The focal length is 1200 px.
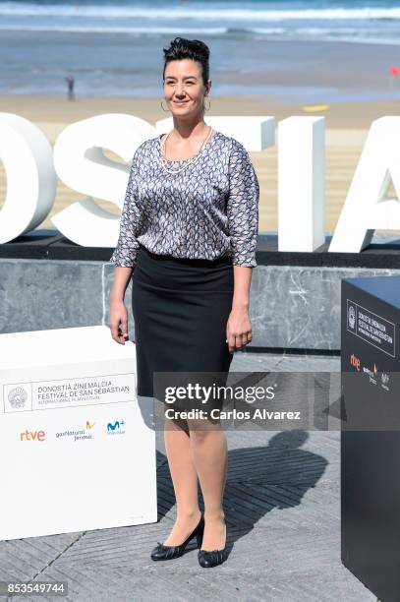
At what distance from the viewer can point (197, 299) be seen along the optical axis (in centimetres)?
492

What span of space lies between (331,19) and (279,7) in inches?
310

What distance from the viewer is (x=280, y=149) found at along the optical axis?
822 cm

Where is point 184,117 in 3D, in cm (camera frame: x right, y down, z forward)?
(-6, -73, 478)

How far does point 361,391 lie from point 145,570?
49.6 inches

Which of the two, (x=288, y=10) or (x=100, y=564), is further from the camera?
(x=288, y=10)

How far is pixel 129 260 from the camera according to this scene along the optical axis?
509 centimetres

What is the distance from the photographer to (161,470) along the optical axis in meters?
6.22

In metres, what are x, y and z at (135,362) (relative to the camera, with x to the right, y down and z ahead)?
(-0.29, 0.28, 5.39)

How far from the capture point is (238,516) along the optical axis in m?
5.61

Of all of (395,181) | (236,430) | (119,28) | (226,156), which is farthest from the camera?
(119,28)

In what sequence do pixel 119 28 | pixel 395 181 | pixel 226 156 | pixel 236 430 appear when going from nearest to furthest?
pixel 226 156 → pixel 236 430 → pixel 395 181 → pixel 119 28

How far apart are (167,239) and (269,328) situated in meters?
3.50

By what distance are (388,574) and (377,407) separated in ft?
2.09

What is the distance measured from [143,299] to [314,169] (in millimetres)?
3471

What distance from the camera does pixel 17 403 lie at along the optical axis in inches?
206

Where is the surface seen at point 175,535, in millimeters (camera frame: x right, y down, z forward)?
(-106, 1010, 5184)

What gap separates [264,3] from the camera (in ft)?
248

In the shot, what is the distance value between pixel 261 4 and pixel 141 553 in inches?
2871

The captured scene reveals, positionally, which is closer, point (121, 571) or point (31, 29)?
point (121, 571)

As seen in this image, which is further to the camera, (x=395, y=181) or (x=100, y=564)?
(x=395, y=181)

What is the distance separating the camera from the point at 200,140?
15.9ft

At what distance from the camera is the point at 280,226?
821 centimetres
